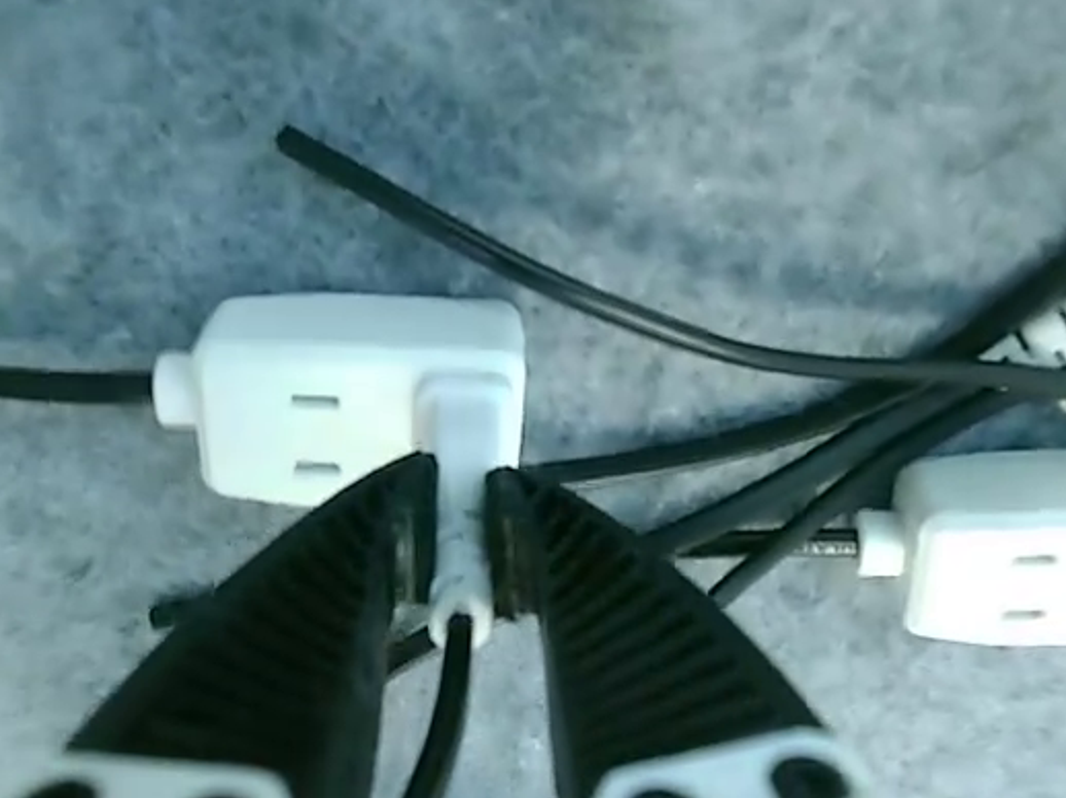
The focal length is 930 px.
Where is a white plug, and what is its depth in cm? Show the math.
Location: (1038, 548)
Edge pixels: (1012, 453), (1012, 644)
Apparent size = 644 - 453 = 191 px
Physical size: about 3.7 cm
Depth = focal length * physical size / apparent size = 930 * 3.7 / 191 = 18.0 cm
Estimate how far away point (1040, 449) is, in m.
0.18
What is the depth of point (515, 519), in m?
0.12
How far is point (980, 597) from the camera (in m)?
0.17
